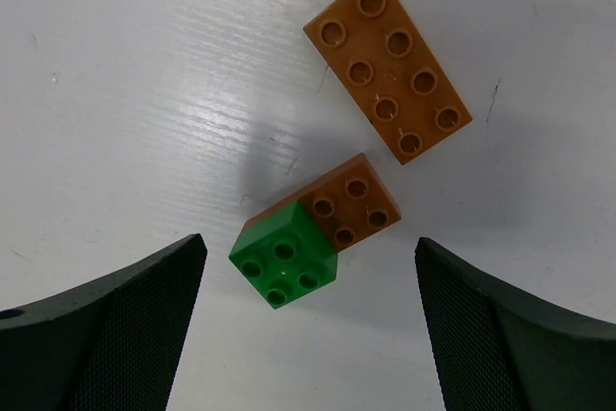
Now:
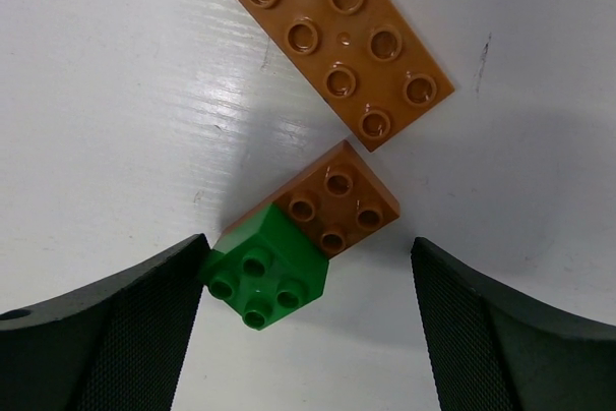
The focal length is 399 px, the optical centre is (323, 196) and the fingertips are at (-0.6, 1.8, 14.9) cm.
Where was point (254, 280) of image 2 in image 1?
[281, 262]
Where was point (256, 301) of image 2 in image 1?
[278, 282]
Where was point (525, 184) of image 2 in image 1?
[518, 197]
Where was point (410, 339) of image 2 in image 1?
[407, 325]
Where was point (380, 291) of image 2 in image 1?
[382, 281]
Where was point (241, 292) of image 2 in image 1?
[268, 273]
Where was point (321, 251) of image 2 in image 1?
[333, 244]
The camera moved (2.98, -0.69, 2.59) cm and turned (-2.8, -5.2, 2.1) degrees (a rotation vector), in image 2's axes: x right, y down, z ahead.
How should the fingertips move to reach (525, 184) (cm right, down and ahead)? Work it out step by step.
Same point in image 1: (518, 197)
Lens distortion: small
Corrected for the turn = (518, 197) rotated by (2.8, 5.2, -2.1) degrees = (565, 169)
Parallax in x = 565 - 525 = 40 px
Pixels from centre = 565 - 323 = 242 px
Depth = (focal length × move right - pixels from centre × move ahead) / parallax = (399 × 2.98 - 242 × 2.59) / 40 = (1189.02 - 626.78) / 40 = 562.24 / 40 = 14.1 cm
Right of the camera = (x - centre x) × depth / focal length = (525 - 323) × 14.1 / 399 = 7.1 cm
Down from the camera = (y - centre y) × depth / focal length = (184 - 196) × 14.1 / 399 = -0.4 cm
Offset = (right, down, depth) - fingertips = (7.1, -0.4, 14.1) - (-0.6, 1.8, 14.9) = (7.7, -2.2, -0.8) cm
Is that point where the fingertips would close? no
